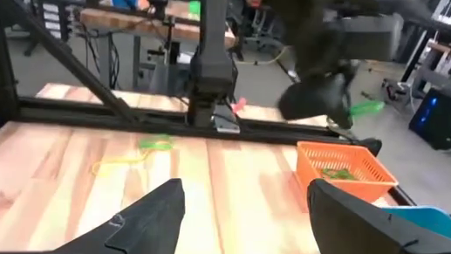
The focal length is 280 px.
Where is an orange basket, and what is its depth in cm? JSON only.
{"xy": [321, 156], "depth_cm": 55.7}
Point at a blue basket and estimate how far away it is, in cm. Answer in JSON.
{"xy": [427, 216], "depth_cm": 42.3}
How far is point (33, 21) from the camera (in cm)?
44.4
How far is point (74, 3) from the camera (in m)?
1.47
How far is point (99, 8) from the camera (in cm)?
151.5
